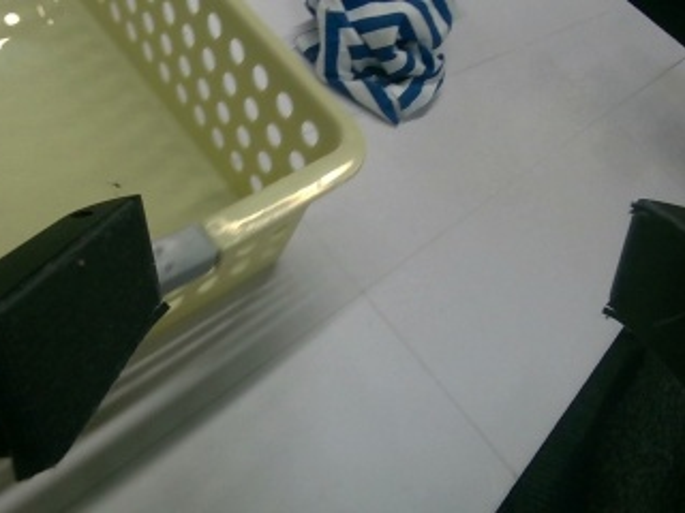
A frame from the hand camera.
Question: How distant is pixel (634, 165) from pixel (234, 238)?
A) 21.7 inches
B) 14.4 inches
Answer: B)

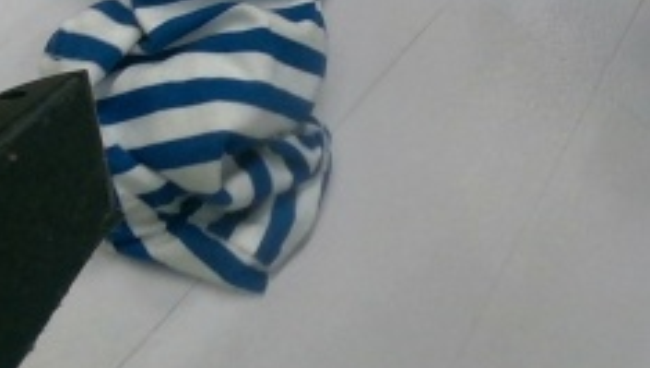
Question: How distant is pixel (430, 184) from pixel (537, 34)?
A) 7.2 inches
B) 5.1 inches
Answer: B)

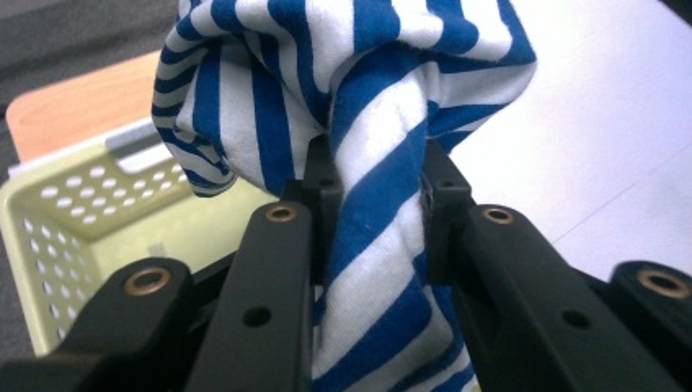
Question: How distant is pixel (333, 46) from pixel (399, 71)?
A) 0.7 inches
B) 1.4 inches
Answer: A)

